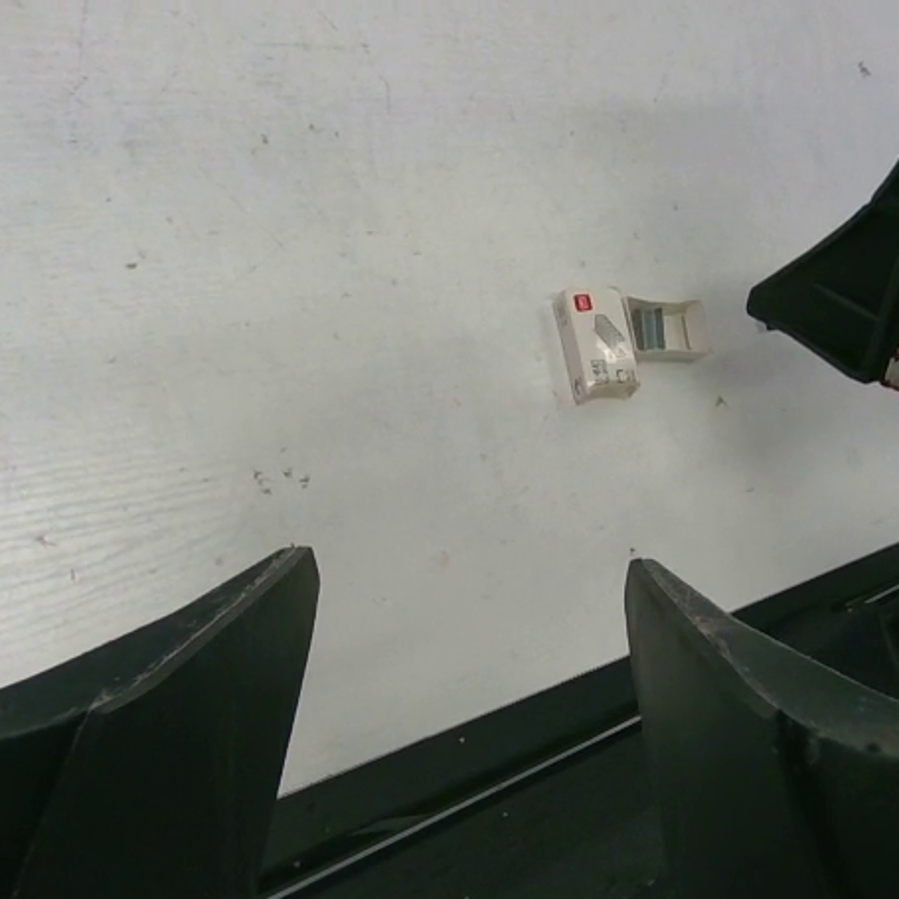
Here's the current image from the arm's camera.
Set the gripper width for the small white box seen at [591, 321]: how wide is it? I'd say 34 mm.
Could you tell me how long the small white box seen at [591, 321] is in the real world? Approximately 51 mm.
